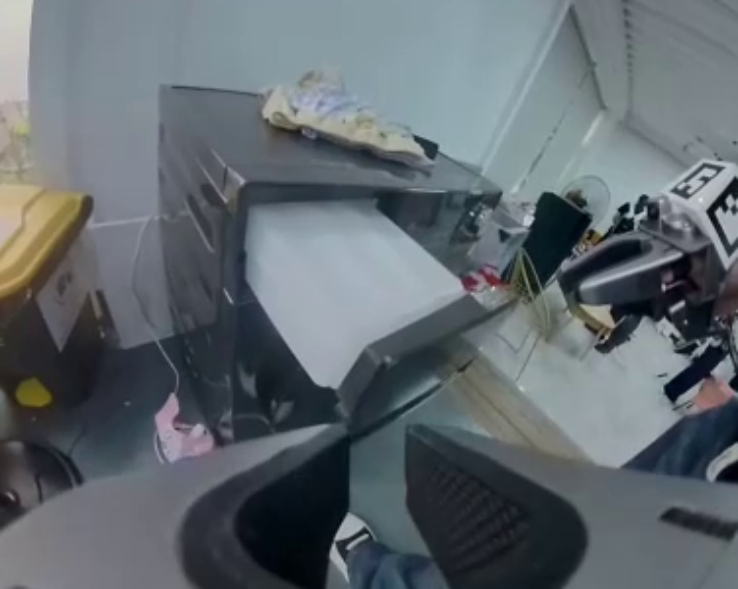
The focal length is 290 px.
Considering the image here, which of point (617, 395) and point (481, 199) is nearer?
point (481, 199)

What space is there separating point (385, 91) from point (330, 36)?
35.1 centimetres

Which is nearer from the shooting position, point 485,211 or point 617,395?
point 485,211

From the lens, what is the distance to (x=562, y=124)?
2939mm

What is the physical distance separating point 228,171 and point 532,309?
2.968m

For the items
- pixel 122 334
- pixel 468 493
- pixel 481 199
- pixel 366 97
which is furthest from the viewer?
pixel 366 97

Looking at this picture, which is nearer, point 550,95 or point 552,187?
point 550,95

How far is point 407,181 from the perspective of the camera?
1.261ft

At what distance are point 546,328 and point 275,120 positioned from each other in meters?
2.884

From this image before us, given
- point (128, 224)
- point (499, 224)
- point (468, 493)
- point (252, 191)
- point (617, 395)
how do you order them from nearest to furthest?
point (468, 493), point (252, 191), point (128, 224), point (499, 224), point (617, 395)

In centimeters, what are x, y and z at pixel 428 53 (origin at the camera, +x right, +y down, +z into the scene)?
(25.6, -103.6, 104.1)

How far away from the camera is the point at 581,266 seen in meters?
0.263

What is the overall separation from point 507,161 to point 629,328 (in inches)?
84.66

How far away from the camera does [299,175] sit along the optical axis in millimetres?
276

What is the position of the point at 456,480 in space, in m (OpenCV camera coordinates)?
(0.026, 0.056, 0.079)

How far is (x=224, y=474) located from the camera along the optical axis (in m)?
0.071

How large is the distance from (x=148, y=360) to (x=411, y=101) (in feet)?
4.868

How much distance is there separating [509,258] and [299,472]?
6.826 ft

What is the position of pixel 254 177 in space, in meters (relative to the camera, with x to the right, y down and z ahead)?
(-0.101, -0.103, 0.240)

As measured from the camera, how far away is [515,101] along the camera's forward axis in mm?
1658

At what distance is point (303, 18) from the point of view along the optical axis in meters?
0.680

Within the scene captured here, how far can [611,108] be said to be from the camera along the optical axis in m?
3.504

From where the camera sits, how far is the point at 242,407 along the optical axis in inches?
17.91
